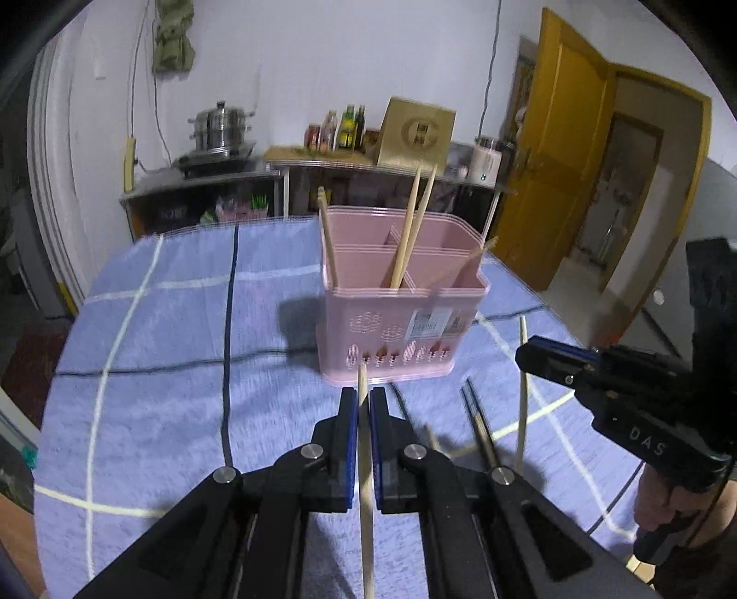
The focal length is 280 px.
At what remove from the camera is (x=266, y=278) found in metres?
0.386

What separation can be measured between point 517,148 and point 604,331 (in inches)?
63.69

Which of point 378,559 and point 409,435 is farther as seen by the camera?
point 378,559

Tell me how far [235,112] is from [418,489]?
135.7cm

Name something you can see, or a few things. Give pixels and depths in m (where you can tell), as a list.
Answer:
- steel pot (221, 129): 0.866 m
- pink utensil basket (400, 322): 0.239 m
- wooden chopstick (365, 483)
- yellow door (552, 184): 1.283 m
- cloth (184, 368): 0.252 m

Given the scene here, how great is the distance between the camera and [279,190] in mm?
1014

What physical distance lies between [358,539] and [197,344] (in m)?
0.256

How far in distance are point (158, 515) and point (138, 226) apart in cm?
132.3

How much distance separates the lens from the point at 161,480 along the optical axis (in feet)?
0.540

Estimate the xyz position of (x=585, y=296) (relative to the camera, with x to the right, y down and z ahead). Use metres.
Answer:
(2.099, -0.253, 2.088)

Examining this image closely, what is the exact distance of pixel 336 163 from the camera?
983 mm

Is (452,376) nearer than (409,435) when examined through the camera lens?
No

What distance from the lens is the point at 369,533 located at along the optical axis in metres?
0.097

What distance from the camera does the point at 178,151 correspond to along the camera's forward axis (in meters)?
1.078

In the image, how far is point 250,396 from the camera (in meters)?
0.245

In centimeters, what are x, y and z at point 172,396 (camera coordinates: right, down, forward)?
(-19.0, 7.3, 22.6)

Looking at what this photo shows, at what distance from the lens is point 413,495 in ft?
0.216

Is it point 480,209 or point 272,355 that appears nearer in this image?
point 272,355
